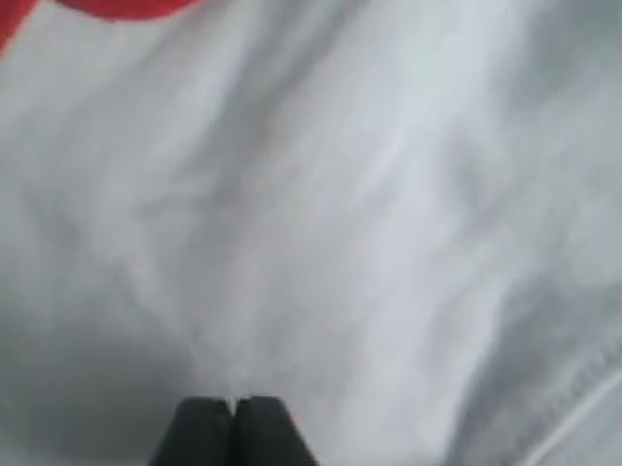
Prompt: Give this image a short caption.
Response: Gripper over pale, wrinkled cloth

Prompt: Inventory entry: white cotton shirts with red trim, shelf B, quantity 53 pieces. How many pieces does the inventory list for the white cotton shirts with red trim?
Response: The inventory lists 53 pieces.

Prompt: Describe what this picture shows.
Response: A blurry close-up of wrinkled, light grey-white fabric with red trim at the top left and the dark tips of a gripper at the bottom.

Prompt: Tell me the distance between the spot at (x=206, y=101) and the fabric located at (x=468, y=85). (Unit: centimetres)
Response: From the spot at (x=206, y=101) to the fabric located at (x=468, y=85) it is 3.5 centimeters.

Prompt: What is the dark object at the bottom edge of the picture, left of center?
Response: Black gripper fingertips

